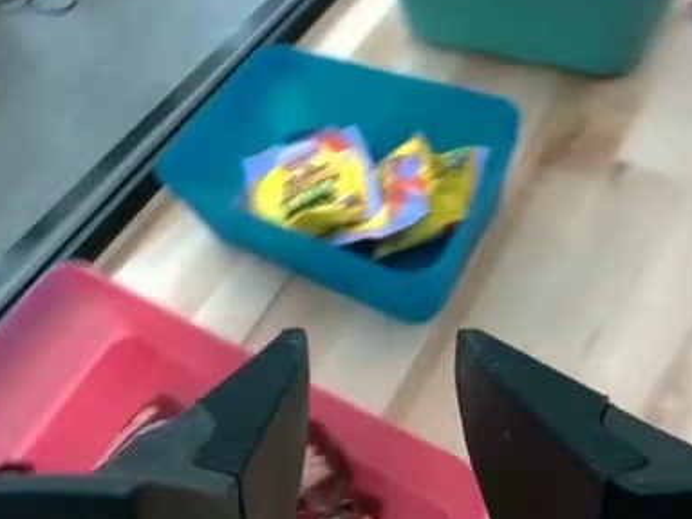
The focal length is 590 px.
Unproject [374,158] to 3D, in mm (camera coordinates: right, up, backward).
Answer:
(19, 69, -399)

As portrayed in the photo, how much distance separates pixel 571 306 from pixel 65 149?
72.04 inches

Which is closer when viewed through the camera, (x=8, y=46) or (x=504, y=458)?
(x=504, y=458)

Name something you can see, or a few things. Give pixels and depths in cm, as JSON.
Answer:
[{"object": "red bin", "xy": [91, 371], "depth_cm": 35.0}]

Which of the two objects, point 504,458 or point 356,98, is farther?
point 356,98

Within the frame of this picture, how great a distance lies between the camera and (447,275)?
299mm

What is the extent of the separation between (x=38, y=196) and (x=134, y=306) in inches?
64.19

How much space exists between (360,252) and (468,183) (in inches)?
2.99

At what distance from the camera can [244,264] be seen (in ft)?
1.229

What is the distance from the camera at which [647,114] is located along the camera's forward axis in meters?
0.381

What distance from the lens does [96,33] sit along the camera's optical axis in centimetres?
213.5

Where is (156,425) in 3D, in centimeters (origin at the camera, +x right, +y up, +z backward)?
(-9.6, -8.3, -29.2)

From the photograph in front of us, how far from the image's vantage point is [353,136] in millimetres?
375

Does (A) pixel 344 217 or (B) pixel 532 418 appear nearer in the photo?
(B) pixel 532 418

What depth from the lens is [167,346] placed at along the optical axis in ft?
1.113

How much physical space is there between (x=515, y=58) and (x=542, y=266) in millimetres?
174

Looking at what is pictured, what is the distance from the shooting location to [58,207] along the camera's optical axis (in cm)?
167.1

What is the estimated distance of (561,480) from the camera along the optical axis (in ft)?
0.224
